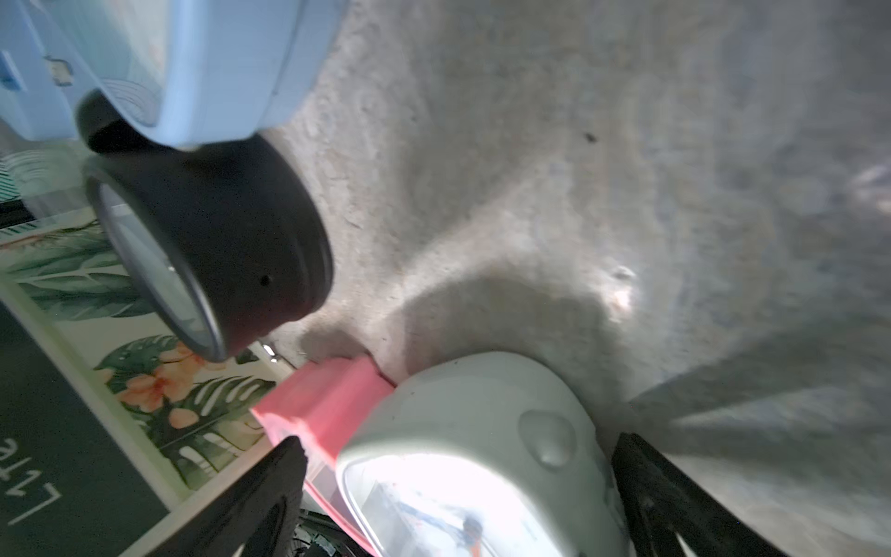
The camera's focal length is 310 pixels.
How far laterally do the gripper fingers have to travel to be aligned with the white clock @ x=482, y=434? (Unit: millimeters) -> 7 mm right
